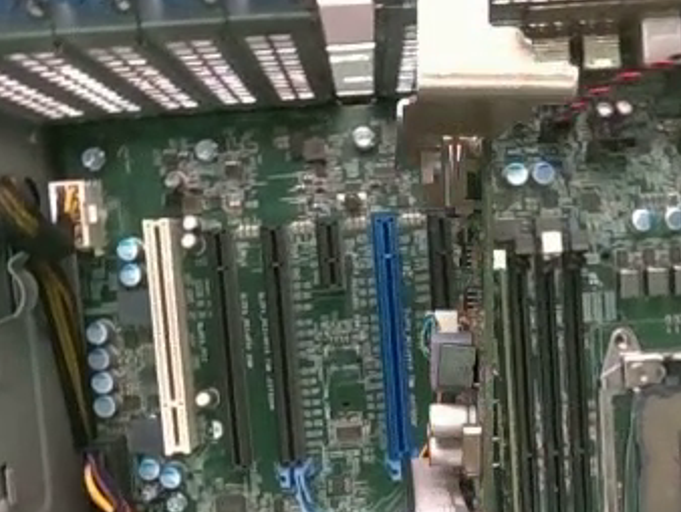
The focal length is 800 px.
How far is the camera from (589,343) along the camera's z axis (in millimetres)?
291

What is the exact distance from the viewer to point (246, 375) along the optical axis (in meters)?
0.296

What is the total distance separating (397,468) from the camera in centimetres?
29.2

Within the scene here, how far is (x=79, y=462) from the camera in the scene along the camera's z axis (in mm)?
298

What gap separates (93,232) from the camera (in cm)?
28.4

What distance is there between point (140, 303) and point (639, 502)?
20.1 centimetres

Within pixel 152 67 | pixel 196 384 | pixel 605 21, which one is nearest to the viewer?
pixel 152 67

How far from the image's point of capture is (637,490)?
0.947 ft

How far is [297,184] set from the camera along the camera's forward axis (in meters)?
0.297

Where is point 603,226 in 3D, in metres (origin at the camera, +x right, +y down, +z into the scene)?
(0.098, -0.011, 0.292)

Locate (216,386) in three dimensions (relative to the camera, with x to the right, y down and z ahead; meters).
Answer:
(-0.046, 0.049, 0.296)

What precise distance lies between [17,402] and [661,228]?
0.764 feet

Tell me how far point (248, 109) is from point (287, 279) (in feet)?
0.205

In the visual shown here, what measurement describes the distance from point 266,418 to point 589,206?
14.4 centimetres

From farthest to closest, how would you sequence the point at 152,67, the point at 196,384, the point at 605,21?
the point at 196,384 → the point at 605,21 → the point at 152,67

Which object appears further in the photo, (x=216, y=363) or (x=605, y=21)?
(x=216, y=363)

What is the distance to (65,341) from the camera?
0.286 meters

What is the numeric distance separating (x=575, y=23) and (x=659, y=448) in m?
0.158

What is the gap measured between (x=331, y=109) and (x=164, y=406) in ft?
0.403

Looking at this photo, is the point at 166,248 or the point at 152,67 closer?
the point at 152,67

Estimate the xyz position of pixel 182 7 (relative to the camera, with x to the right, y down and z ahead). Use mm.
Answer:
(-36, -57, 191)

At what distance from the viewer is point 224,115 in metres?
0.299

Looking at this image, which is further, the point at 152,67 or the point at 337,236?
the point at 337,236
